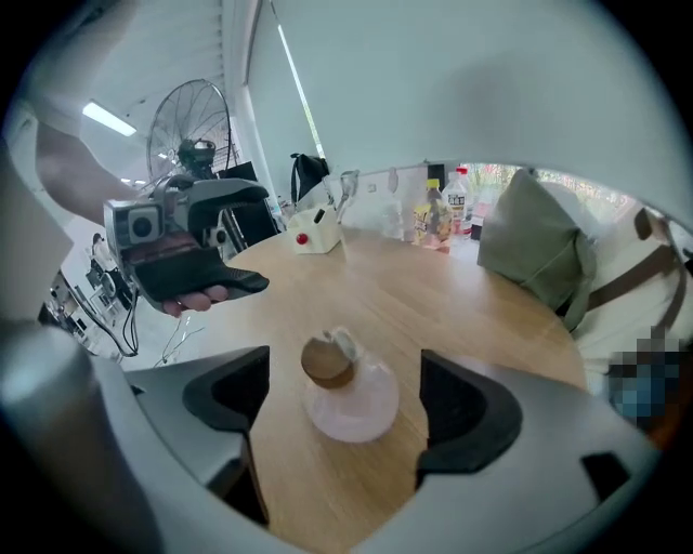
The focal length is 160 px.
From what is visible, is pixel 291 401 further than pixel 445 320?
No

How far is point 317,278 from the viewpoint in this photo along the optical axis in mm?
348

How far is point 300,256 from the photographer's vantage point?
473 mm

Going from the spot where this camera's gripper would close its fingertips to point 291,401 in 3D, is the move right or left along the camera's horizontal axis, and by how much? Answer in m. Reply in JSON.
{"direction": "left", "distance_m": 0.053}

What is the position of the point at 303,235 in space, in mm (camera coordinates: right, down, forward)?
(-115, -99, 428)

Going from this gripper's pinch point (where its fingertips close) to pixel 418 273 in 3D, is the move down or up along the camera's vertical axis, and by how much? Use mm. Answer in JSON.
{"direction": "up", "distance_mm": 51}

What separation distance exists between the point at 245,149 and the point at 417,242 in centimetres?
365.2

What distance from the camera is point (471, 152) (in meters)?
0.302

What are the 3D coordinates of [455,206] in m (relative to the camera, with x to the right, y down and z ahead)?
(0.278, -0.169, 0.358)

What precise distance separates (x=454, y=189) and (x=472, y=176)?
84 mm

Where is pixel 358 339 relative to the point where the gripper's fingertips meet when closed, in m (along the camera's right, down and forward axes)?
(0.023, 0.034, 0.096)

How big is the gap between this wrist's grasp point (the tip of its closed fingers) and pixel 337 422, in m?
0.093

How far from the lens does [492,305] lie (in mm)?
187

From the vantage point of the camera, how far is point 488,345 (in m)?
0.146

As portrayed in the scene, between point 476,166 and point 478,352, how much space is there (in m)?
0.447

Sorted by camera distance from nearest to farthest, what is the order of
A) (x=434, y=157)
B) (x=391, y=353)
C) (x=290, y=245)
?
1. (x=391, y=353)
2. (x=434, y=157)
3. (x=290, y=245)

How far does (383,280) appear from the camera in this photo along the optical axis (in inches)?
11.48

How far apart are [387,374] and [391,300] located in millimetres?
116

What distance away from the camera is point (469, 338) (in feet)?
0.534

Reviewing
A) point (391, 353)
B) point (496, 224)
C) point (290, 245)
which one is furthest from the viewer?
point (290, 245)

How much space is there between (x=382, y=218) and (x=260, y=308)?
412 millimetres

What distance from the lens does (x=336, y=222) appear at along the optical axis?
1.569 ft

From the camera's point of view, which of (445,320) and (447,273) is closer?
(445,320)

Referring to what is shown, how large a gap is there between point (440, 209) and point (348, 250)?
0.821ft

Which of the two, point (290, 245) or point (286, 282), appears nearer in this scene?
point (286, 282)

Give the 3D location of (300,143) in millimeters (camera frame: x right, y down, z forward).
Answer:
(-386, -1081, 1139)

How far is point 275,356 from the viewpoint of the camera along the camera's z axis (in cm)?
20.3
